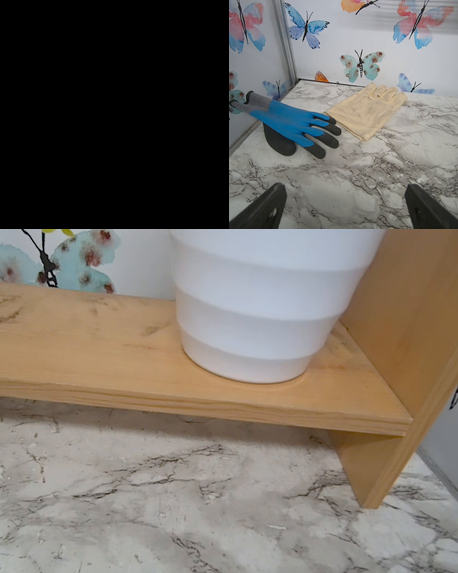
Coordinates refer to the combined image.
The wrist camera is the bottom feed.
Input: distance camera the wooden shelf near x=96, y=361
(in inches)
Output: 9.0 in
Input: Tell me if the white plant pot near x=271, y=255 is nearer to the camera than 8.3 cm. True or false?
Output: False
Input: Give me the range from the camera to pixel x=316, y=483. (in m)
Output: 0.290 m
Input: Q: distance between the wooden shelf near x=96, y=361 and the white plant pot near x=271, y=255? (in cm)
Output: 11.6 cm
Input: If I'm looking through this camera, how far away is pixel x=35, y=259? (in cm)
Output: 38.2 cm
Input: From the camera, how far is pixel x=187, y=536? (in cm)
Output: 22.5 cm
